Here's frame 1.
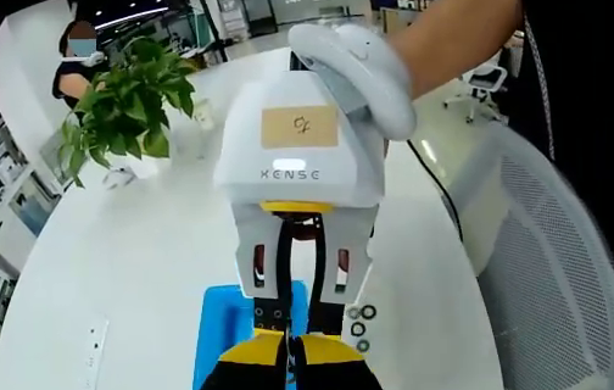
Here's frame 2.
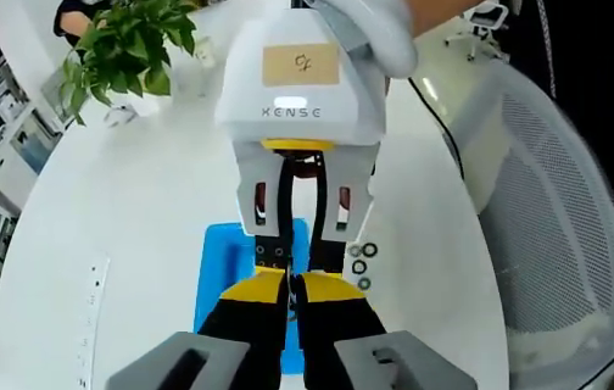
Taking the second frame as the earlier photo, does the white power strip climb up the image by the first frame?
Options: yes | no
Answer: no
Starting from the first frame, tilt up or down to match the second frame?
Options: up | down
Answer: down
